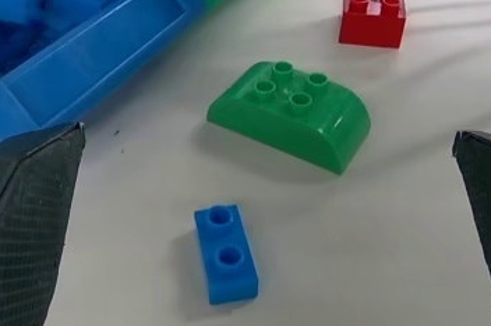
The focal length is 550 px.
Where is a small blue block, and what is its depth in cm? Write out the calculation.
Location: (229, 268)
Edge pixels: (218, 205), (235, 300)
Apparent span = √((235 - 218)² + (300 - 205)²) = 97 px
True span ≈ 3.3 cm
Depth = focal length × true span / apparent span = 550 × 3.3 / 97 = 18.7 cm
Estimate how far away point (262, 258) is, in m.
0.196
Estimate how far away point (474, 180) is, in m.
0.095
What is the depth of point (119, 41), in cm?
23.3
